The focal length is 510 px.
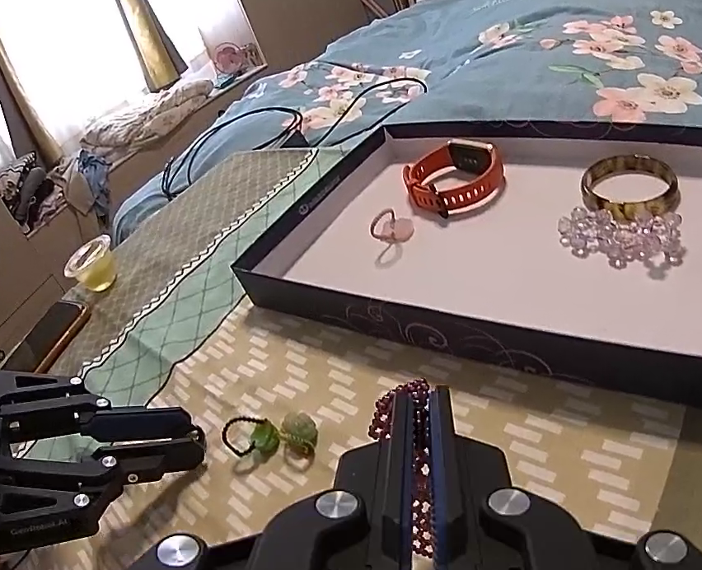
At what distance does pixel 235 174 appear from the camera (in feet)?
1.75

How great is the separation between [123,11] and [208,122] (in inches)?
31.85

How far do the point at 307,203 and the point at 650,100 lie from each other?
1.325 ft

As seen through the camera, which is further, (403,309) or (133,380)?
(133,380)

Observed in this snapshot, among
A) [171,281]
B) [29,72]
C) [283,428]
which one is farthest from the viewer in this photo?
[29,72]

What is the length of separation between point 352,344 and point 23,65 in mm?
2470

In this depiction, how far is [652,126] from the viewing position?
0.879ft

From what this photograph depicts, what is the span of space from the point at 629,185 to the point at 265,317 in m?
0.24

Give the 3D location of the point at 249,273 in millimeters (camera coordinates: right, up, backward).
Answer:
(-61, 7, -298)

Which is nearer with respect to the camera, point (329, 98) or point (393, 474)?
point (393, 474)

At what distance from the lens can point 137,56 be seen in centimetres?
227.9

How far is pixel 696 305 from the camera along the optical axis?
19.4 centimetres

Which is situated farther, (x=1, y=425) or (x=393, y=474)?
(x=1, y=425)

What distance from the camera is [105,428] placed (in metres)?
0.23

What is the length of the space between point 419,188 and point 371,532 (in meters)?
0.28

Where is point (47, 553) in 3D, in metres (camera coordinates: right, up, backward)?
(-0.182, -0.152, -0.225)

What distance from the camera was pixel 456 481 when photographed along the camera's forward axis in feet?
0.28

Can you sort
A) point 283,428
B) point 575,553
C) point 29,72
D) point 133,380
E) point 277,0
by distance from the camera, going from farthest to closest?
point 277,0 → point 29,72 → point 133,380 → point 283,428 → point 575,553

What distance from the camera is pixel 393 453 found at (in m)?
0.10

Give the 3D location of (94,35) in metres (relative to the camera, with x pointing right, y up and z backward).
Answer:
(-1.329, 1.230, -2.085)

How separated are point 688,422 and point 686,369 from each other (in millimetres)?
26

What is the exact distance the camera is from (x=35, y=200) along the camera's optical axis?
71.89 inches

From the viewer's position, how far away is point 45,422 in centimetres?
22.5
